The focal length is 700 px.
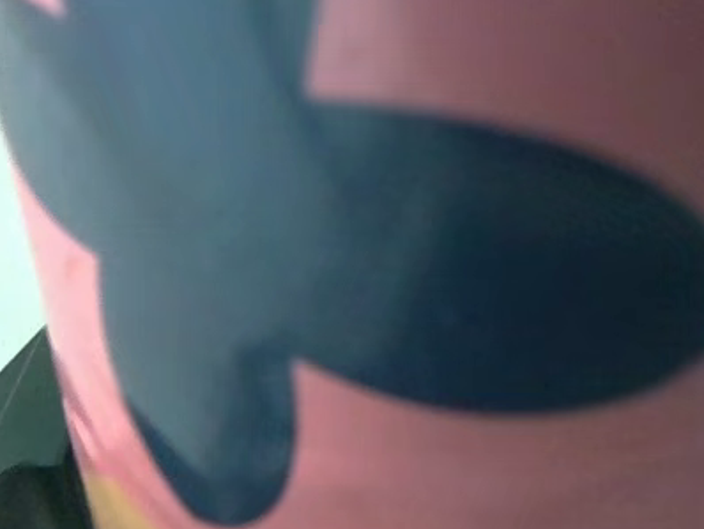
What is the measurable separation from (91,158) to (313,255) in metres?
0.024

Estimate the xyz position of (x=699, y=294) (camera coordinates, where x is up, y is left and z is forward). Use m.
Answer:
(-0.003, -0.030, 0.062)

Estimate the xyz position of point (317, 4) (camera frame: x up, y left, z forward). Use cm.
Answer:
(2.2, 0.3, 5.9)

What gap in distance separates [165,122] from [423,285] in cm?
2.8

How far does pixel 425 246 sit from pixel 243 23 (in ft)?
0.084

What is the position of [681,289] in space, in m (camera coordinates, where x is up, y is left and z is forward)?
(-0.002, -0.029, 0.062)

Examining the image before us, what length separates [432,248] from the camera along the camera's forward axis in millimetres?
60

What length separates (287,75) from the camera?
2.39 inches

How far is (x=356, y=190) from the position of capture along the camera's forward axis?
0.200 feet

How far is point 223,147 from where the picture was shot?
6.3cm

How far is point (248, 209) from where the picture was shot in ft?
0.206

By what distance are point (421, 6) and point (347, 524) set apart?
0.045 metres

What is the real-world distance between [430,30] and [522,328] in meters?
0.026

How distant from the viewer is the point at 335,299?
0.062 meters

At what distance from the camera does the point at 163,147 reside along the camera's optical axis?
0.064 metres

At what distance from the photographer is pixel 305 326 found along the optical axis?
0.203 ft

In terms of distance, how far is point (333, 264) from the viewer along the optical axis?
6.2cm
